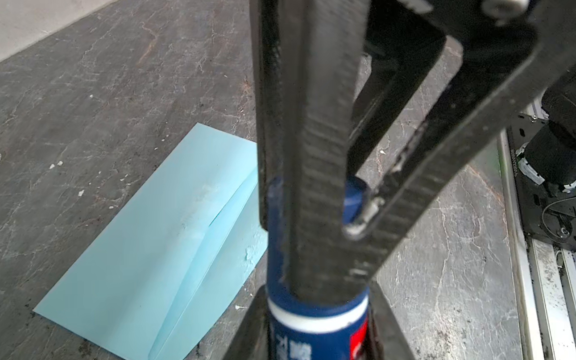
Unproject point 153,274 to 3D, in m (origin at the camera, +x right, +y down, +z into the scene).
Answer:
(-0.116, 0.074, 0.293)

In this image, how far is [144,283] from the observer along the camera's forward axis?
0.289 m

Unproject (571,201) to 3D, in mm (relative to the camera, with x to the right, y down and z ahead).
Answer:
(331, 24, 321)

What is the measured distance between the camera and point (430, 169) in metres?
0.058

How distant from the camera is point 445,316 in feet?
0.897

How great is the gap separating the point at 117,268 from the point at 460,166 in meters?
0.309

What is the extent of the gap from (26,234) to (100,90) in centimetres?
19.8

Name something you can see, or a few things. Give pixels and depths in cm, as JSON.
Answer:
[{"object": "dark blue glue stick", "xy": [316, 347], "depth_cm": 7.0}, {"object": "light blue envelope", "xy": [151, 259], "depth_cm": 30.0}]

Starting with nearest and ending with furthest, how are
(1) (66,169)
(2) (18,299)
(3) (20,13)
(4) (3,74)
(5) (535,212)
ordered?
(2) (18,299), (5) (535,212), (1) (66,169), (4) (3,74), (3) (20,13)

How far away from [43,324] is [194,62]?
0.342 metres

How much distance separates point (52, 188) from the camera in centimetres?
34.2

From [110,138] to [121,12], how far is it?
0.304 m

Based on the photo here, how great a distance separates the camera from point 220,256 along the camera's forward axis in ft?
0.984

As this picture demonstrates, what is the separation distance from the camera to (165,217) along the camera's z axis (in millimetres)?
322

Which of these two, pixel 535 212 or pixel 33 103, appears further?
pixel 33 103

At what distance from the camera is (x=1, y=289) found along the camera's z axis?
0.951ft

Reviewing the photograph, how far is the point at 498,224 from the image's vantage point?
32.2cm

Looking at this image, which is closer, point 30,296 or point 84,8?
point 30,296
